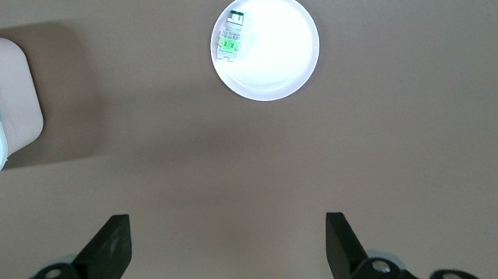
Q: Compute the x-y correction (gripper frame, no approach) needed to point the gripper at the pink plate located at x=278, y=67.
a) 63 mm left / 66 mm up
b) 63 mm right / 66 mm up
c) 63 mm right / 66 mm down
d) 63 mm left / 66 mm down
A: b) 63 mm right / 66 mm up
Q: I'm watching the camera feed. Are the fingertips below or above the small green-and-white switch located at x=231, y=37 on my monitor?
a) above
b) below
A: b) below
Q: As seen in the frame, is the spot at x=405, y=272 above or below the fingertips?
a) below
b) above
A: a) below
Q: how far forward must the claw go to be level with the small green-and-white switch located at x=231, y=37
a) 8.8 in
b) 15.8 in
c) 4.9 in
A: b) 15.8 in
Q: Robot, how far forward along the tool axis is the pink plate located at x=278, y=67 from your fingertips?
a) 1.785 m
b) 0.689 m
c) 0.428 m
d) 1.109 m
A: c) 0.428 m
